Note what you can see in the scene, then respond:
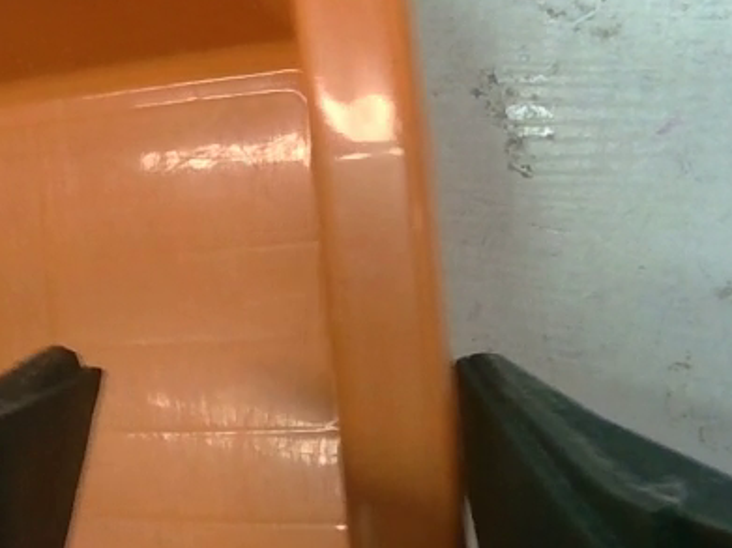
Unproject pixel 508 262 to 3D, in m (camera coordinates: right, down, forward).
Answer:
(0.036, -0.003, 0.214)

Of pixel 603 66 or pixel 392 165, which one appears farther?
pixel 603 66

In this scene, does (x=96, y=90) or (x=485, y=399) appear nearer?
(x=485, y=399)

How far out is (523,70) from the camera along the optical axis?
0.690 ft

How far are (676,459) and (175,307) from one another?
0.546 ft

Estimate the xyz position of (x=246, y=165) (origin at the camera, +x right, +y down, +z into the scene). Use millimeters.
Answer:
(-34, -31, 228)

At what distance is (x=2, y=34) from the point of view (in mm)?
201

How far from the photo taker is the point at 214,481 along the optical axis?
232mm

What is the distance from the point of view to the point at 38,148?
0.782 feet

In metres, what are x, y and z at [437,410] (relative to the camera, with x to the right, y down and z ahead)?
(0.009, 0.018, 0.111)

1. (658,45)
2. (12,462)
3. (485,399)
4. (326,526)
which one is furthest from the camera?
(326,526)

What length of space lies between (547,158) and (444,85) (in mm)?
33

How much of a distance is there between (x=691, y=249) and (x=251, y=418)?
4.84 inches

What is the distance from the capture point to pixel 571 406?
113 mm

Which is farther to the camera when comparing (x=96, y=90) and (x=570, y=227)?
(x=96, y=90)

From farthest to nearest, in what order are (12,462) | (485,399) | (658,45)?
(658,45), (485,399), (12,462)

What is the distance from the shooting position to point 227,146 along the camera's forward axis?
229 millimetres

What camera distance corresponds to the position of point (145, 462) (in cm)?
23.7

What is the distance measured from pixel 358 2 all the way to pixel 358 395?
0.05 metres

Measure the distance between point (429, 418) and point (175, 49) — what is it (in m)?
0.15

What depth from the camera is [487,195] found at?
0.702 ft

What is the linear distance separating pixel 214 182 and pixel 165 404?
67 mm

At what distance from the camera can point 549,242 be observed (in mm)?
211
